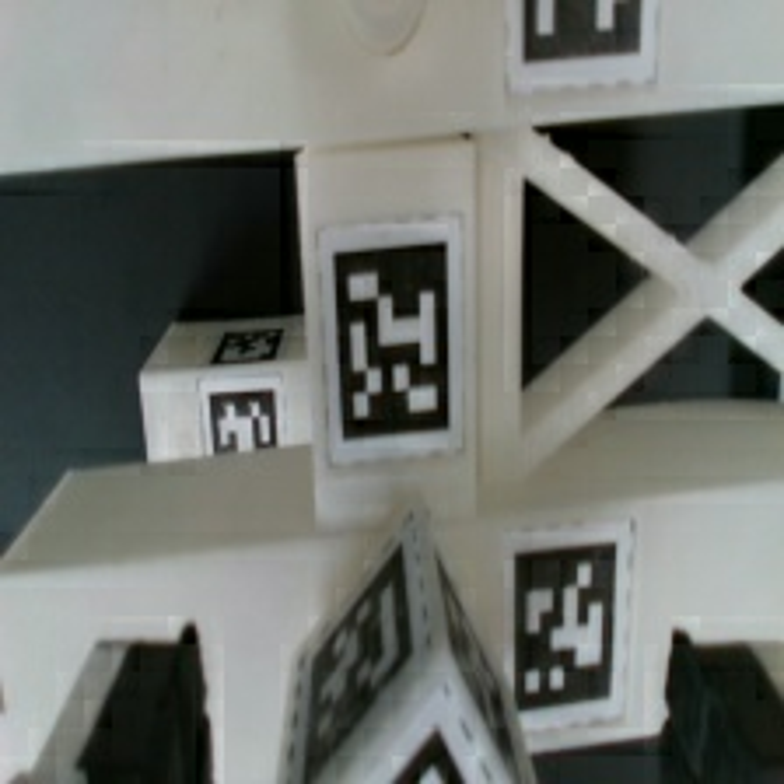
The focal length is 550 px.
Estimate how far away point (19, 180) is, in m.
0.188
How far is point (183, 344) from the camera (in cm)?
18.3
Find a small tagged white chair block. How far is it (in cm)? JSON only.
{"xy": [208, 386], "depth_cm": 17.1}
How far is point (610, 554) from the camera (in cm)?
11.0
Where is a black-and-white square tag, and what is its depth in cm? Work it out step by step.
Pixel: (393, 292)
Opposite edges: (328, 344), (461, 337)
Size in pixels = √((461 − 328)² + (344 − 337)²) = 133 px
True size ≈ 2.4 cm
Depth = focal length × true size / size in pixels = 550 × 2.4 / 133 = 9.9 cm
